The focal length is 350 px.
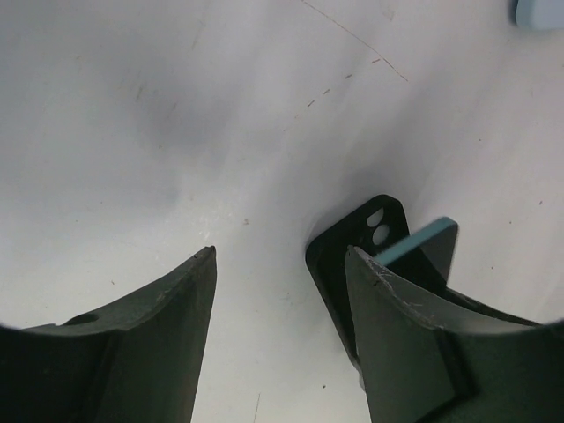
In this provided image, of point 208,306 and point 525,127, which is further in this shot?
point 525,127

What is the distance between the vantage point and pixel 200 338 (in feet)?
0.400

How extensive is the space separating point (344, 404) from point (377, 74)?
0.911 ft

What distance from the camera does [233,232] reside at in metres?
0.188

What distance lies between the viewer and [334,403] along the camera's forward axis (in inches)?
11.79

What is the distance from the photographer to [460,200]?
272 millimetres

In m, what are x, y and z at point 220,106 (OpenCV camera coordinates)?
(-0.028, -0.048, 0.160)

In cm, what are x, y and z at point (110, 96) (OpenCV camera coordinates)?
(-6.8, -4.5, 13.8)

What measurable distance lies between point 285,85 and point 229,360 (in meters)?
0.171

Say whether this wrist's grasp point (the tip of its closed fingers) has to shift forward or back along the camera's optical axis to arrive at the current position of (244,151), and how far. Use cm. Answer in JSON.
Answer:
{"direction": "forward", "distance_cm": 2.4}

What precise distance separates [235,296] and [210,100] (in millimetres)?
112

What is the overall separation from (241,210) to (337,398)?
214mm

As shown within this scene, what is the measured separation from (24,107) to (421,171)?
0.223 m

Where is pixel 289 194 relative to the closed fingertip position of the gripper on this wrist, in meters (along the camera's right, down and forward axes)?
(0.007, -0.026, 0.046)

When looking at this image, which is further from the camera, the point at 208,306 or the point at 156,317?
the point at 208,306

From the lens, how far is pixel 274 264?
209mm

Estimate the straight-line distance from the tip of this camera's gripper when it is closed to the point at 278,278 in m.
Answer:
0.070

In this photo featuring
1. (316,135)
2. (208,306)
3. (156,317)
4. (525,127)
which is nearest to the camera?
(156,317)

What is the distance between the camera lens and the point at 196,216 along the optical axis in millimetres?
174

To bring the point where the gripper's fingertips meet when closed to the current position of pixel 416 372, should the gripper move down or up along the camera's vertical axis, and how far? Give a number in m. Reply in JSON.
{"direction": "down", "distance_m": 0.017}

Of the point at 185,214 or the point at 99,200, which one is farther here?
the point at 185,214

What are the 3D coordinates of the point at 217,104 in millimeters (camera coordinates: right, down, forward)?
(-29, -48, 158)

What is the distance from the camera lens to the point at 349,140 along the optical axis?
201 millimetres

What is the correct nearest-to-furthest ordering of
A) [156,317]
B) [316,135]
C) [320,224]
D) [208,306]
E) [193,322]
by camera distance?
[156,317]
[193,322]
[208,306]
[316,135]
[320,224]

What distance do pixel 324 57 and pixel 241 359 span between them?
190 millimetres

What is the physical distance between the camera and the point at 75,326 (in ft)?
0.221

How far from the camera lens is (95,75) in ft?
0.435
